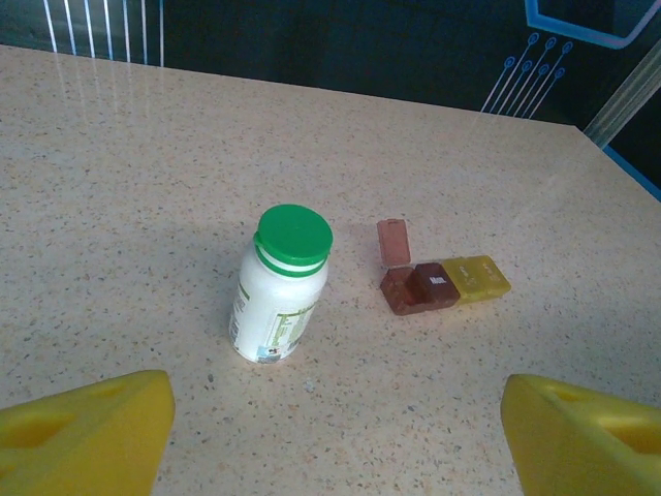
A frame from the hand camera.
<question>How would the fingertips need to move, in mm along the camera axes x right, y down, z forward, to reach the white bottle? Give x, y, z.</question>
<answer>(-26, -6, 121)</answer>
